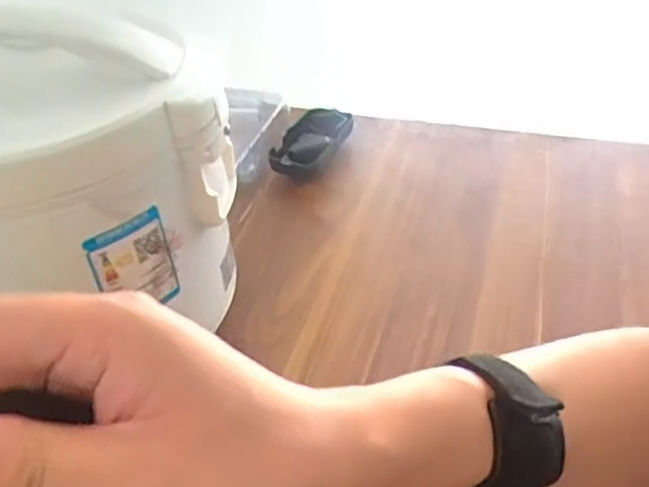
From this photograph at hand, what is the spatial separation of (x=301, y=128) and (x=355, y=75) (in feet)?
0.58

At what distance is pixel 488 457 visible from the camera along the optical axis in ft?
0.88

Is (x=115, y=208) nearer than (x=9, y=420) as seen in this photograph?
No

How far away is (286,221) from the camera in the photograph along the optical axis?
0.61m

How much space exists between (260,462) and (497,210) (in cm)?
44.5

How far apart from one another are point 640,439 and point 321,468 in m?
0.18

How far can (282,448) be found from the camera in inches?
8.23

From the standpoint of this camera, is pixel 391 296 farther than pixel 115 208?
Yes

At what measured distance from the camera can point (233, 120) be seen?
2.315 ft

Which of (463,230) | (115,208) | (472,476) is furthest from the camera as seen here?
(463,230)

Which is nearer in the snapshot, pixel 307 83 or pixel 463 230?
pixel 463 230

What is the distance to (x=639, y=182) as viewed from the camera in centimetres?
61.1

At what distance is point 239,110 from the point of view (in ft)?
2.29

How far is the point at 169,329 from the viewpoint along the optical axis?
201 mm

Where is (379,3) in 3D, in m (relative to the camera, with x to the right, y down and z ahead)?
(0.055, -0.239, 0.666)

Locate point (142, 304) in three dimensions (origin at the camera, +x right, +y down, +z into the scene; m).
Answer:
(-0.055, 0.019, 0.203)

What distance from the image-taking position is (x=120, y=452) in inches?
7.26

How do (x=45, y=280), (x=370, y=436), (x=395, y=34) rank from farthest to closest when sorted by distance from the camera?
(x=395, y=34) → (x=45, y=280) → (x=370, y=436)

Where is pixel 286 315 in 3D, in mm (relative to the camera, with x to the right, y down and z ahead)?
(-29, 56, 516)

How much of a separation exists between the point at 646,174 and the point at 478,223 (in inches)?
6.71

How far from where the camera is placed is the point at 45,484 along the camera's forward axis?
0.18 m

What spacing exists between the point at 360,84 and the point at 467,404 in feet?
2.08

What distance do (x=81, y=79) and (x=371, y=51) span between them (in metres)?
0.44
